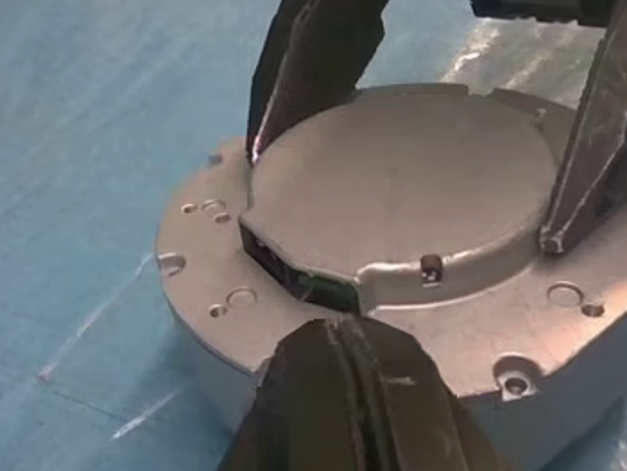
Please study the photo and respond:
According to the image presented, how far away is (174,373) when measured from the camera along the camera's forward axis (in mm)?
157

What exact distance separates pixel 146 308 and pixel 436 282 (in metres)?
0.086

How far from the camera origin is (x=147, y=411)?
14.9 centimetres

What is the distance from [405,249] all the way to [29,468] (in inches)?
3.58

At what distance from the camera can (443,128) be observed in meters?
0.138

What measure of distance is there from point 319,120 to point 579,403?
2.87 inches

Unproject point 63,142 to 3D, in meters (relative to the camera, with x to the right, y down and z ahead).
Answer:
(-0.085, -0.032, 0.237)

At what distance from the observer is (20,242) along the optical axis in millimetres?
198

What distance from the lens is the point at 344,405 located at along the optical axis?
74 millimetres

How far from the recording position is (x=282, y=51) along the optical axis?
0.484ft

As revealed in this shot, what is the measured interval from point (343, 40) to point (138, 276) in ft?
0.258

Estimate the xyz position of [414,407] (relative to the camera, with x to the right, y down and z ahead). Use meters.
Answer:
(0.010, 0.018, 0.073)

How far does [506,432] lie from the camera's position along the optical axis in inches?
4.15

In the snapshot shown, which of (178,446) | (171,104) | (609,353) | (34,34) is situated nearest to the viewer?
(609,353)

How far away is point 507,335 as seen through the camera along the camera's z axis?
0.107 metres

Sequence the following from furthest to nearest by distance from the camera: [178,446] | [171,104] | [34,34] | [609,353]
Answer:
[34,34] → [171,104] → [178,446] → [609,353]

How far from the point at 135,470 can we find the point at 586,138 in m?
0.103

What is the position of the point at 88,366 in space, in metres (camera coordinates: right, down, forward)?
(-0.053, 0.031, 0.161)

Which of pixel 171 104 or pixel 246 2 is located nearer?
pixel 171 104

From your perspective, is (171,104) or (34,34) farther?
(34,34)

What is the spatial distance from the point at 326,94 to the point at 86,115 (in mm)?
124

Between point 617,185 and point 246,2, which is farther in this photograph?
point 246,2

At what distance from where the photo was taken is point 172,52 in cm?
28.0
